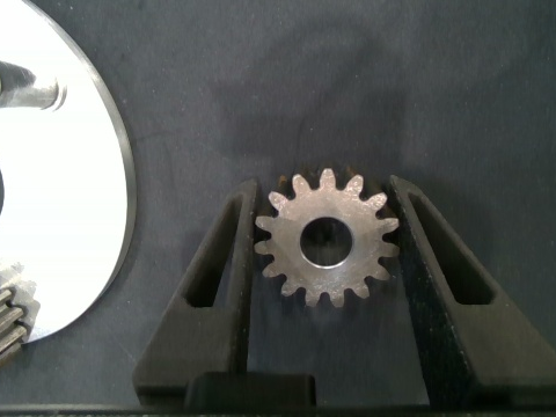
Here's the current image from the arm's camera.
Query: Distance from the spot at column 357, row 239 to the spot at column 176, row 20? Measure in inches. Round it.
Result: Straight line: 3 in.
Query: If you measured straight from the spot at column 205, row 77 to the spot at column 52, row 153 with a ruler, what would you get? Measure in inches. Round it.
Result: Roughly 2 in in a straight line.
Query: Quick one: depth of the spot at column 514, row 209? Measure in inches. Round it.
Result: Roughly 5 in from the viewpoint.
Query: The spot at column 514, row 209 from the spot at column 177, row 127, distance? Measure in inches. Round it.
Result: I'd say 5 in.
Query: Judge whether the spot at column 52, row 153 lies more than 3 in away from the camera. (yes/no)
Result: Yes
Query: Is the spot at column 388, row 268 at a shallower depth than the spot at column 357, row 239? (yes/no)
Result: No
